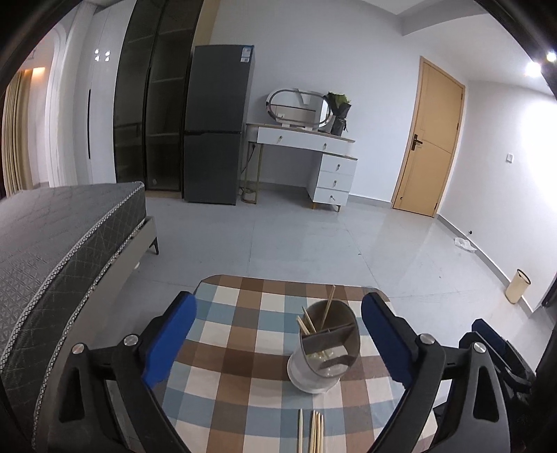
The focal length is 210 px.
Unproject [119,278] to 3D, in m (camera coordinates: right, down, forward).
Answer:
(-0.684, 0.175, 0.733)

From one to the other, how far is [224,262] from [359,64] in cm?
237.1

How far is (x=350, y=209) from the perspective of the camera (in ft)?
7.322

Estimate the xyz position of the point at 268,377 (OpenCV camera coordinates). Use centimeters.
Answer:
(-1.8, 28.8, 37.5)

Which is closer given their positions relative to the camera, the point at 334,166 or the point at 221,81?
the point at 221,81

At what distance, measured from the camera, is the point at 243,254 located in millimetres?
1314

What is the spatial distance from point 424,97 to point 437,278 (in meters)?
2.186

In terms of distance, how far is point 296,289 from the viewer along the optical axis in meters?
0.614

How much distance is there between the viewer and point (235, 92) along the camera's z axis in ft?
4.461

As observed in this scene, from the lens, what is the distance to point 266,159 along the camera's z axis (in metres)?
2.210

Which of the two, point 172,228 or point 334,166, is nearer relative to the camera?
point 172,228

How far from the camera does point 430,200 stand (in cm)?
253.9

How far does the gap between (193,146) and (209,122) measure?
0.789 feet

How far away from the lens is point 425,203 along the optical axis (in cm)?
256.1

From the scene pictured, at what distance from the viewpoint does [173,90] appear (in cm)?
134.6

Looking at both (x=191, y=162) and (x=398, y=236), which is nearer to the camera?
(x=191, y=162)

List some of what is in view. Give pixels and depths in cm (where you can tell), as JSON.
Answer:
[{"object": "grey bed", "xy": [59, 237]}, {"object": "checked tablecloth", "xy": [236, 349], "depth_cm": 42.4}, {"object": "fridge", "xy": [216, 129], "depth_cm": 150.4}, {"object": "grey divided utensil holder", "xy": [325, 349], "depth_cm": 35.7}, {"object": "white vanity desk", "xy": [334, 165], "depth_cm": 179.5}, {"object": "beige bin", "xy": [519, 285]}]

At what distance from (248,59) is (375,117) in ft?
4.982
